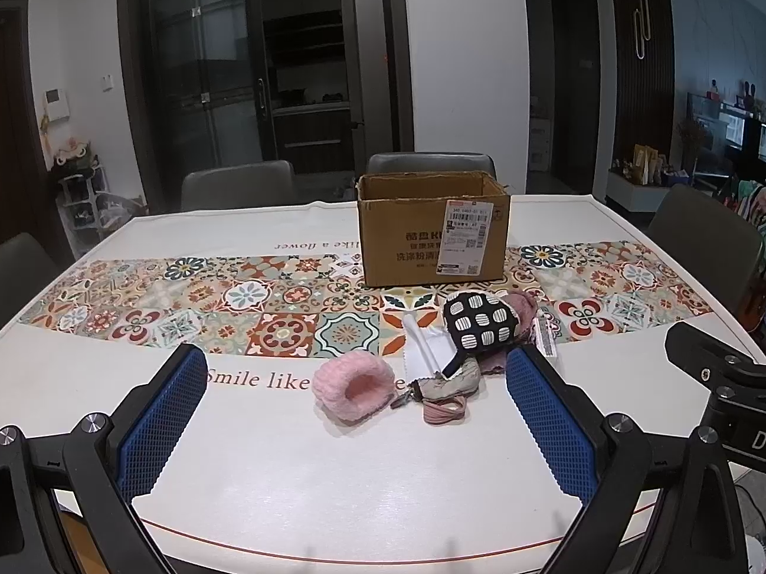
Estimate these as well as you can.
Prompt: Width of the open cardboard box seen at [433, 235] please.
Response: 23.1 centimeters

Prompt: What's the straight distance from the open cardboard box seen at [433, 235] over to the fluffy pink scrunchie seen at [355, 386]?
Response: 27.2 centimeters

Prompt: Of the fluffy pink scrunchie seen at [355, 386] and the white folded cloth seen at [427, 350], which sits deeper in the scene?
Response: the white folded cloth

